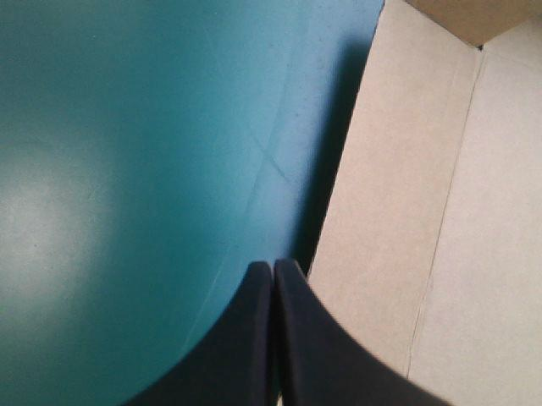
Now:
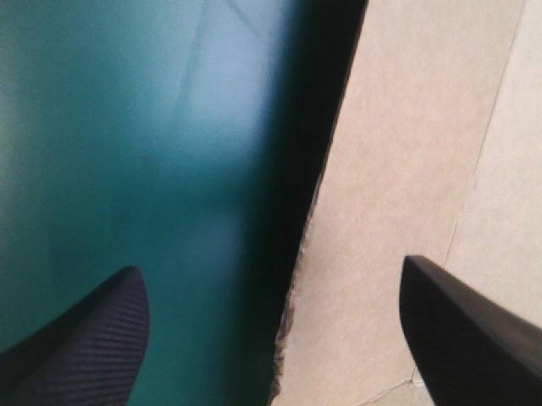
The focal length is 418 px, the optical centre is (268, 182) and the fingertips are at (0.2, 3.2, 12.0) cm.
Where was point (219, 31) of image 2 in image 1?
[268, 178]
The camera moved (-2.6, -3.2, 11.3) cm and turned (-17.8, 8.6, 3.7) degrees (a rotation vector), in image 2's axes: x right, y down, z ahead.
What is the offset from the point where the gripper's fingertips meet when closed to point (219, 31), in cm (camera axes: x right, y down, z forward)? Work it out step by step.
Match in image 1: (268, 178)
Lens distortion: small
With the camera's turn undone = (268, 178) rotated by (17.8, -8.6, -3.7) degrees = (198, 44)
Shift in x = 198 - 219 = -21 px
Pixels from centre = 198 - 268 = -70 px
Depth = (focal length * move right - pixels from centre * move ahead) / shift = (418 * (-2.6) - (-70) * 11.3) / (-21) = (-1086.8 - (-791)) / (-21) = -295.8 / (-21) = 14.1 cm
Right of the camera = (x - centre x) * depth / focal length = (219 - 268) * 14.1 / 418 = -1.7 cm
Down from the camera = (y - centre y) * depth / focal length = (31 - 182) * 14.1 / 418 = -5.1 cm
Offset = (right, down, depth) - fingertips = (-1.7, -5.1, 14.1) - (0.2, 3.2, 12.0) = (-1.9, -8.3, 2.1) cm
If I closed now, would that point be between the fingertips? no
